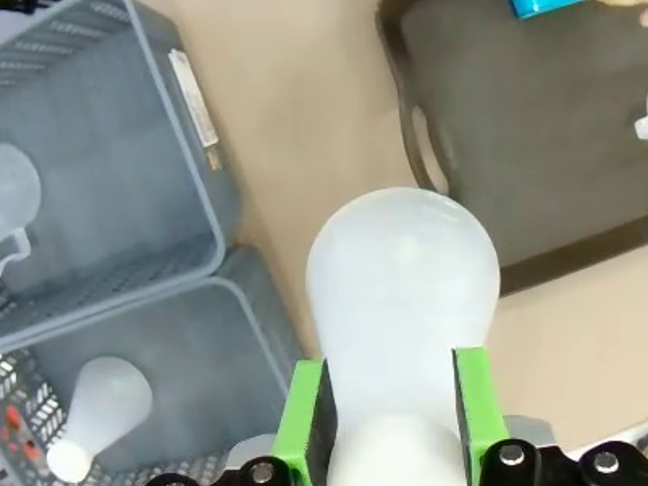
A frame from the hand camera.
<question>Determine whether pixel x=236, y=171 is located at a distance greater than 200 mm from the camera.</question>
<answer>yes</answer>
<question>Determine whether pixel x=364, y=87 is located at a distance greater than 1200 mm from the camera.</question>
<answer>no</answer>
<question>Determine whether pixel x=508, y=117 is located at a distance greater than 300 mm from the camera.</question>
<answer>yes</answer>
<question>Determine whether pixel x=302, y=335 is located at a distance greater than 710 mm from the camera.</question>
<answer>no</answer>
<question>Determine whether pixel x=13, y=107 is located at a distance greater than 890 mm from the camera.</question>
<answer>no</answer>
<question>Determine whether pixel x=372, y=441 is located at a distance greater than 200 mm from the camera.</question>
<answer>no</answer>
